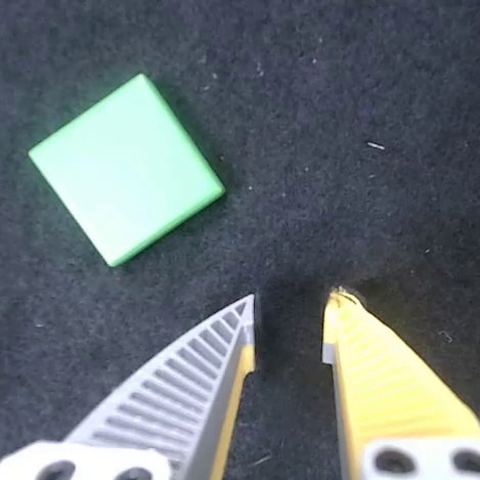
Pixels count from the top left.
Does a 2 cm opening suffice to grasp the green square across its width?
No

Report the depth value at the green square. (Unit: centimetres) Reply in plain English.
Measured from the camera, the green square is 11.4 cm away.

